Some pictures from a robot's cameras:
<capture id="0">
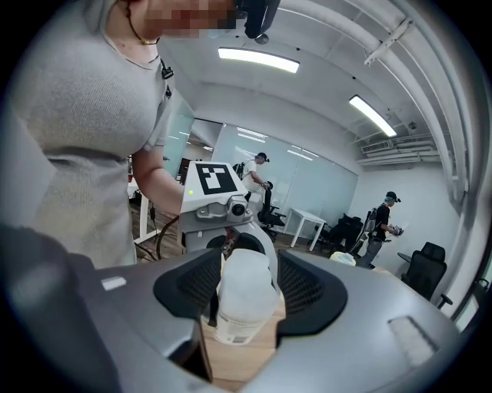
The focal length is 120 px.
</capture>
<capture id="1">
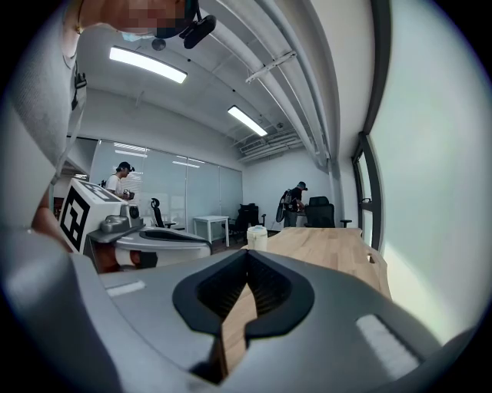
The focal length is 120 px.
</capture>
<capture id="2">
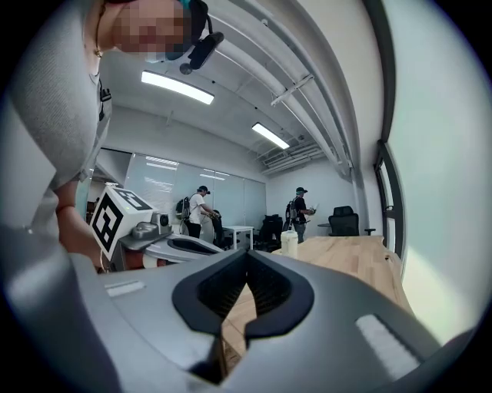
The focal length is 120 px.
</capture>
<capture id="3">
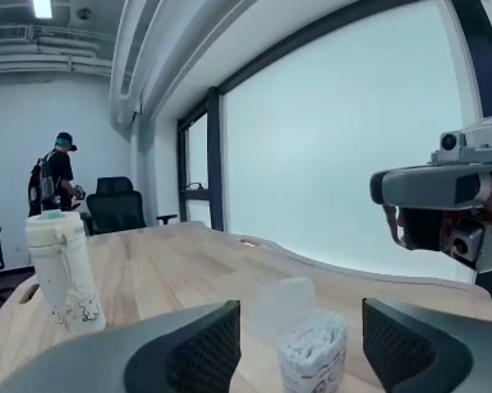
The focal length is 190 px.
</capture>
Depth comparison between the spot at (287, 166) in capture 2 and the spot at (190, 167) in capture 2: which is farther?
Between the spot at (190, 167) in capture 2 and the spot at (287, 166) in capture 2, the one that lies farther from the camera is the spot at (287, 166) in capture 2.
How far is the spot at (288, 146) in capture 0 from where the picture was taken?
Measured from the camera, the spot at (288, 146) in capture 0 is 2.86 m away.
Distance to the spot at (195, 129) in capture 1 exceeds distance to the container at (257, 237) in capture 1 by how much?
How much farther the spot at (195, 129) in capture 1 is than the container at (257, 237) in capture 1 from the camera: 2.57 m.
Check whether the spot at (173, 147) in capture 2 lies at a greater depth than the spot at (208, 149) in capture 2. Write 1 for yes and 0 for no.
0
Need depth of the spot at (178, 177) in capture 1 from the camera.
Judging by eye, the spot at (178, 177) in capture 1 is 2.68 m from the camera.
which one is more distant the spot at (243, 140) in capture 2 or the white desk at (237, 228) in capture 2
Of the spot at (243, 140) in capture 2 and the white desk at (237, 228) in capture 2, the more distant from the viewpoint is the spot at (243, 140) in capture 2.
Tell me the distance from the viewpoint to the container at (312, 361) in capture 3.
The image puts the container at (312, 361) in capture 3 at a depth of 0.11 m.
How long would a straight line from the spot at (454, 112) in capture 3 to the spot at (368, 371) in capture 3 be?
The distance of the spot at (454, 112) in capture 3 from the spot at (368, 371) in capture 3 is about 0.79 m.
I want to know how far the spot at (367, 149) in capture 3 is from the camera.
The camera sees the spot at (367, 149) in capture 3 at a depth of 0.67 m.
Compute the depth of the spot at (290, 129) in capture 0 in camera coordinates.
Judging by eye, the spot at (290, 129) in capture 0 is 2.76 m from the camera.
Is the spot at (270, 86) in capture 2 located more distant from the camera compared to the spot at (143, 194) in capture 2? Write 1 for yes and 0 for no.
0
